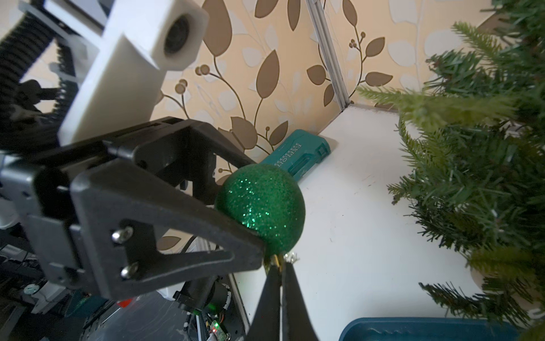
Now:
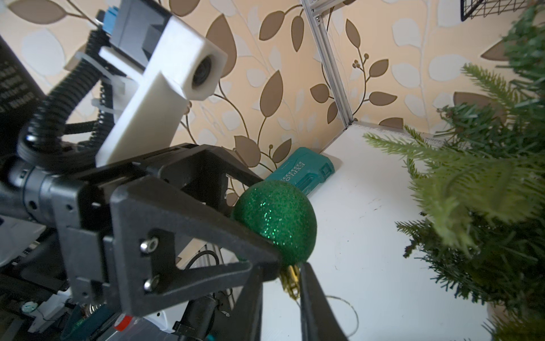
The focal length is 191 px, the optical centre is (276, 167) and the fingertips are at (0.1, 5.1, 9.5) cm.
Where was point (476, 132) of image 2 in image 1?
[461, 79]
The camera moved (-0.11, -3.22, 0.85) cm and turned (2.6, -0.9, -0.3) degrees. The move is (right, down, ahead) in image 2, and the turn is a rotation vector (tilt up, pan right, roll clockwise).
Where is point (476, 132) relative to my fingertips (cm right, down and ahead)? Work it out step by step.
In image 1: (461, 79)
Lens distortion: small, but non-square pixels can throw off triangulation
Estimated depth ~ 14.0 cm
Right of the camera ~ 14.8 cm
Down from the camera ~ -2.4 cm
From the fingertips = (right, down, depth) - fingertips = (14.8, -2.4, 14.0) - (0.1, 5.1, 9.5) = (14.7, -7.5, 4.5) cm
Would closing now pinch that exact spot? no
